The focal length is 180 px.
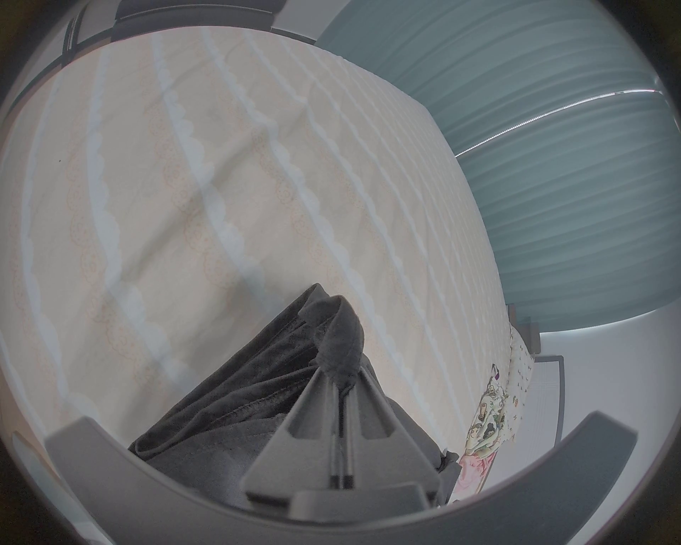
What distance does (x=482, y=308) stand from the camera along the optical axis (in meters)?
0.49

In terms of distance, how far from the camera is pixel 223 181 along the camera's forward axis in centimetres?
11.5

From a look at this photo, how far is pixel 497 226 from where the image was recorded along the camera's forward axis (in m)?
1.08

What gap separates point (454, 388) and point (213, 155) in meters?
0.49

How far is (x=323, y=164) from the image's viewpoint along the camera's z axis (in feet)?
0.59

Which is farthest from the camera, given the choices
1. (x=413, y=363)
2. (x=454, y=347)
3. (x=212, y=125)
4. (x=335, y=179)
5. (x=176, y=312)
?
(x=454, y=347)

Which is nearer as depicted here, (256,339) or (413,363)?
(256,339)

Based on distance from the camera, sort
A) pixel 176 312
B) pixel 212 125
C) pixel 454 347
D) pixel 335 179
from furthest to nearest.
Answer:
pixel 454 347, pixel 335 179, pixel 212 125, pixel 176 312

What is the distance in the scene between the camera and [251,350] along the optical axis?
0.357ft

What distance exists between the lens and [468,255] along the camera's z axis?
0.47 metres

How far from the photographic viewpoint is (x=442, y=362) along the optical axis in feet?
0.88

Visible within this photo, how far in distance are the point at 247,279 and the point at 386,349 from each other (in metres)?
0.16

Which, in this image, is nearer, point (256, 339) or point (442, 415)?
point (256, 339)

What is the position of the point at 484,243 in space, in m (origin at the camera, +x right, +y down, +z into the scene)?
(0.687, -0.140, 0.733)

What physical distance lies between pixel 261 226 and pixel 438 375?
323 mm

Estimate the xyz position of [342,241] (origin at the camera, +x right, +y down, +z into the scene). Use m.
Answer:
(0.003, -0.030, 0.176)

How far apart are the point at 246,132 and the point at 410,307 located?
26.4 centimetres

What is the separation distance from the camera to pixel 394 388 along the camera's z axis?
7.39 inches

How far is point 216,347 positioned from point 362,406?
3.72 inches

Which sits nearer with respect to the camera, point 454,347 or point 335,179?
point 335,179

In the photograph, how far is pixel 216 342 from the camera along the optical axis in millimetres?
98

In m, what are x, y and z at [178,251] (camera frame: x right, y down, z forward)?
(-0.101, -0.013, 0.092)

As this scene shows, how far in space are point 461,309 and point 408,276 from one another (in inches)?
8.86
